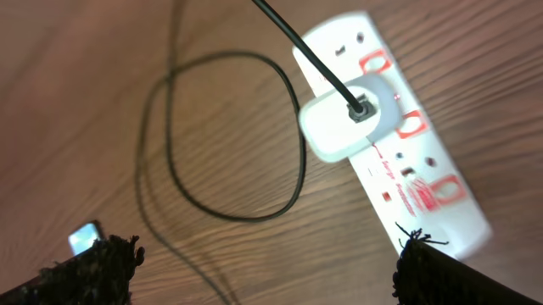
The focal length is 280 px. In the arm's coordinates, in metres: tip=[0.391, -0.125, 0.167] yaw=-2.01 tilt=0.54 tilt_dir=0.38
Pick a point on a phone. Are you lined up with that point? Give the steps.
Phone: at (81, 238)
Spot straight below the gripper: (345, 177)
Offset right in the picture ≈ -0.388 m
Offset up in the picture ≈ -0.124 m
Picture right, in the arm's axes = (cos(yaw), sin(yaw)) = (cos(-2.01), sin(-2.01)) = (-0.425, -0.905)
Picture up, in the arm's axes = (-sin(yaw), cos(yaw)) = (0.905, -0.425)
Move = offset right × picture right + offset up × picture up = -0.388 × (-0.425, -0.905) + (-0.124) × (0.905, -0.425) = (0.053, 0.404) m
Goal = tip + move = (0.391, -0.125) + (0.053, 0.404) = (0.444, 0.279) m
Length of the move = √(0.053² + 0.404²) = 0.407 m
Lined up (within 0.02 m)? 0.407 ≥ 0.02, so no
